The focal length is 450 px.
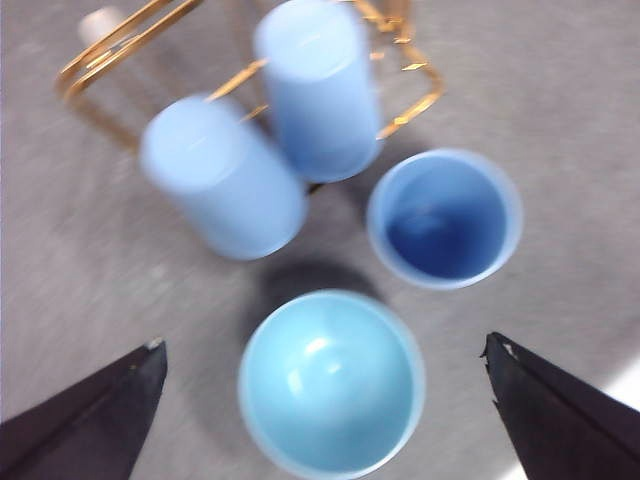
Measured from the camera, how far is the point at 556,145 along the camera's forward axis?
37.8 cm

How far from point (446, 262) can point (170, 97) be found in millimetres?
291

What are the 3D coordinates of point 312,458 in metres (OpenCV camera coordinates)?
(-0.010, 0.142, 0.296)

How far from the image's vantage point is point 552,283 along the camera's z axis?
35.6 centimetres

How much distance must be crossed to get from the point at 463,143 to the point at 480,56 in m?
0.082

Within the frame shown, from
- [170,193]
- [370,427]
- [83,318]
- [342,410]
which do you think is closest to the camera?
[170,193]

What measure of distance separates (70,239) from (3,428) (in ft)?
1.210

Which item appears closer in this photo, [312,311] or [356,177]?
[312,311]

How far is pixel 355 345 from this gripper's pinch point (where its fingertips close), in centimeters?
22.8

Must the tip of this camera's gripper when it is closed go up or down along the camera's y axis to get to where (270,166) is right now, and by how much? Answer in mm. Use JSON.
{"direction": "up", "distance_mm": 74}

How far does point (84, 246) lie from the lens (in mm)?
403

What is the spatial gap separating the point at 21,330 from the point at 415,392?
336 mm

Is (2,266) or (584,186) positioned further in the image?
(2,266)

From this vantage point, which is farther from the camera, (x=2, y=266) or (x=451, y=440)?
(x=2, y=266)

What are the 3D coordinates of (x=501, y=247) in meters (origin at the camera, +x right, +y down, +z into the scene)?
(0.101, 0.004, 0.265)

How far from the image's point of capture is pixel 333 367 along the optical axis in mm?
349

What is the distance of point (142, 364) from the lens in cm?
10.7

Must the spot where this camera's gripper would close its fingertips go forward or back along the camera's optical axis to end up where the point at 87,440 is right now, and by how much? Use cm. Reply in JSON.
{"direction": "back", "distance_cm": 3.4}

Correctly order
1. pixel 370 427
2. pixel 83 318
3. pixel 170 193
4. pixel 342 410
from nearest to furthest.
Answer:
pixel 170 193 < pixel 370 427 < pixel 342 410 < pixel 83 318

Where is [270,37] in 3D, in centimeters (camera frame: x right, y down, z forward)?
(-3.2, -11.3, 25.4)

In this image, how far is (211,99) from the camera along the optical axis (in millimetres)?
253

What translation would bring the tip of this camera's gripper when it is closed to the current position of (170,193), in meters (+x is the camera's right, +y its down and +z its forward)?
(-0.087, -0.056, 0.127)

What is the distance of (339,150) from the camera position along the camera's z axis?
30.5 centimetres

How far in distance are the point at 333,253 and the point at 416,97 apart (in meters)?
0.155

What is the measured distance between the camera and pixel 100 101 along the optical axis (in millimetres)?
431

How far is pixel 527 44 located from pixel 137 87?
355 mm

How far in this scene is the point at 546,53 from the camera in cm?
39.5
